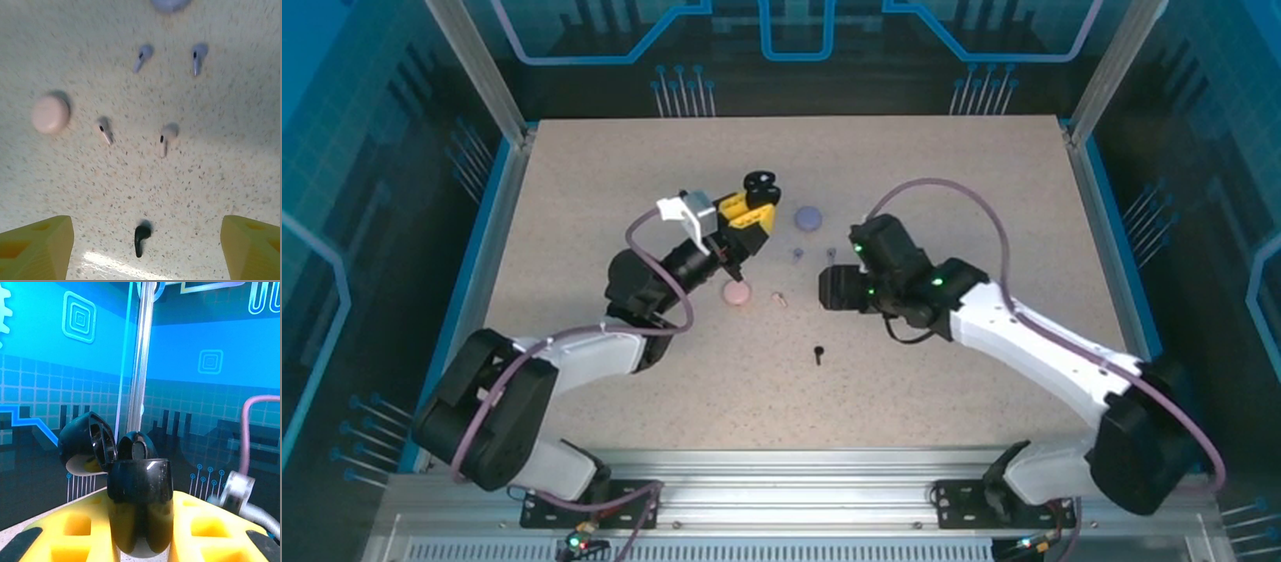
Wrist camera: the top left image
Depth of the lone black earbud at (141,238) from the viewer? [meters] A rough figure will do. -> The depth is 0.22 m.
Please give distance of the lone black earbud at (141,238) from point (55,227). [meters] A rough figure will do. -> Somewhere around 0.16 m.
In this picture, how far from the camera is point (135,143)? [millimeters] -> Roughly 254 mm from the viewpoint.
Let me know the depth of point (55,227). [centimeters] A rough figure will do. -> About 8 cm.
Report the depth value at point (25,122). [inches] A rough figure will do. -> 12 in or so.
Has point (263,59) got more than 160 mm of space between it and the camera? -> yes
